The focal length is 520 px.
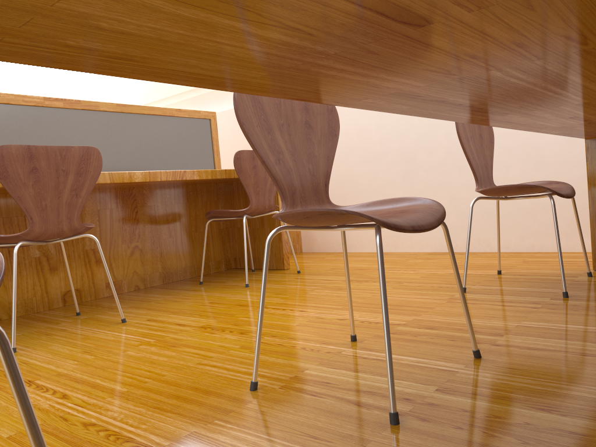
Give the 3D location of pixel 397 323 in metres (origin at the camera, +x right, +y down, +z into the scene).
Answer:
(0.31, 0.32, 1.62)

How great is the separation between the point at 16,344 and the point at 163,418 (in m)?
1.04

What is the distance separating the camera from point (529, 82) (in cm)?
74

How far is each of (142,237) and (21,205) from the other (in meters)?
1.10

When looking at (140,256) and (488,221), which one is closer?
(140,256)

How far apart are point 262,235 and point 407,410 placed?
7.31ft

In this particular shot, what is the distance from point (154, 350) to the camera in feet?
5.15

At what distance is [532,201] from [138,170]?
7.23ft

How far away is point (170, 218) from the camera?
9.83 feet

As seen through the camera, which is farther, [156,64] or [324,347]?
[324,347]

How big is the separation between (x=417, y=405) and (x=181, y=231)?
2.27 m

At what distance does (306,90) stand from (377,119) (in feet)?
9.46

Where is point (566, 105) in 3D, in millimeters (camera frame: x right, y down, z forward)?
(537, -235, 1031)

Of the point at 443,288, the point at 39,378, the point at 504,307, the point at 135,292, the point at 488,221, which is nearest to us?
the point at 39,378

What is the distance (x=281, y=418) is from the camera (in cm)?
100

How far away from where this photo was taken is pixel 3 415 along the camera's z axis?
1.15m

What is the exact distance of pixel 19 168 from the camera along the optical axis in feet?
5.71

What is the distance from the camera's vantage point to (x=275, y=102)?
1.26 meters

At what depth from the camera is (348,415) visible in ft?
3.25

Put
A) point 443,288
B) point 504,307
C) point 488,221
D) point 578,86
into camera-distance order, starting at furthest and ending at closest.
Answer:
point 488,221 > point 443,288 > point 504,307 > point 578,86

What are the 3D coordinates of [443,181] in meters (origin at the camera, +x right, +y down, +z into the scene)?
(0.90, -0.26, 3.19)

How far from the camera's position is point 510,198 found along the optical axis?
2.04 m

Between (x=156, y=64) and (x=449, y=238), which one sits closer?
(x=156, y=64)
